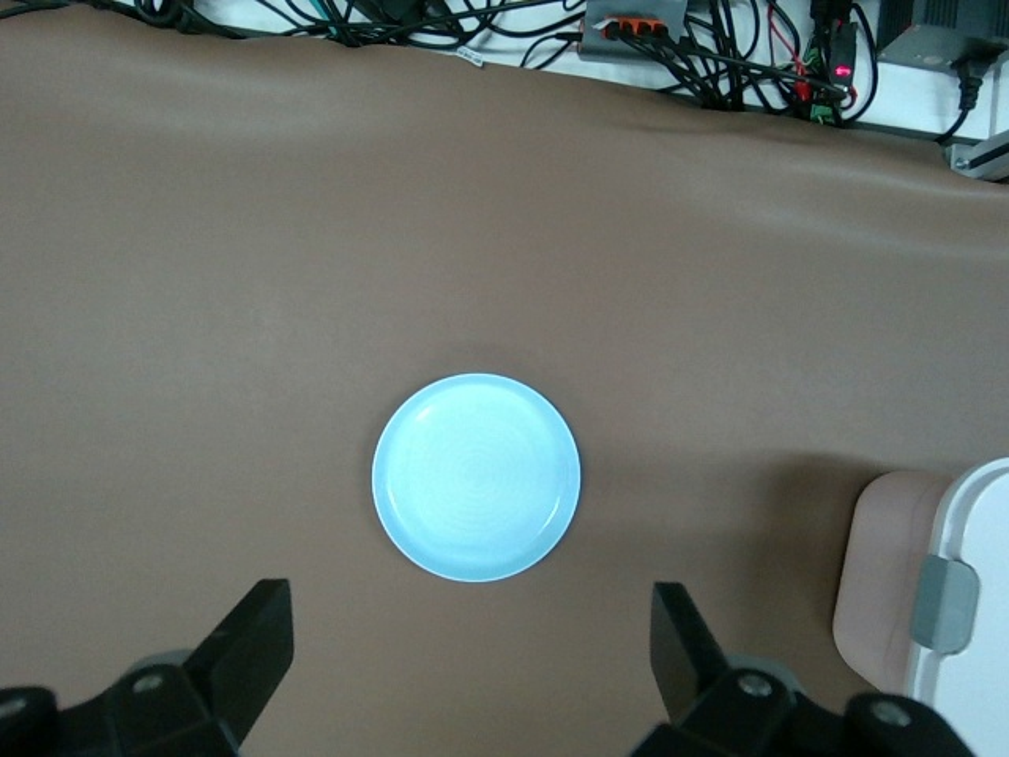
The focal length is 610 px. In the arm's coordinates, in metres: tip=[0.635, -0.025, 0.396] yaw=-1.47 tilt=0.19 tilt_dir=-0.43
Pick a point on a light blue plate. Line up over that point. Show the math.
Light blue plate: pixel (476, 478)
Going straight down, the gripper lands at: (459, 485)
Offset right in the picture ~ 0.017 m
Offset up in the picture ~ 0.006 m
Picture right, in the arm's axes = (cos(yaw), sin(yaw)) = (cos(-1.47), sin(-1.47)) = (0.101, -0.995)
Picture up, in the arm's axes = (-sin(yaw), cos(yaw)) = (0.995, 0.101)
Move = offset right * picture right + offset up * picture up = 0.017 * (0.101, -0.995) + 0.006 * (0.995, 0.101) = (0.008, -0.016) m
New position = tip + move = (0.635, -0.025) + (0.008, -0.016) = (0.643, -0.041) m
Distance to move = sqrt(0.008**2 + (-0.016)**2) = 0.018 m
Lined up before the move (within 0.02 m)? 0.018 < 0.02, so yes
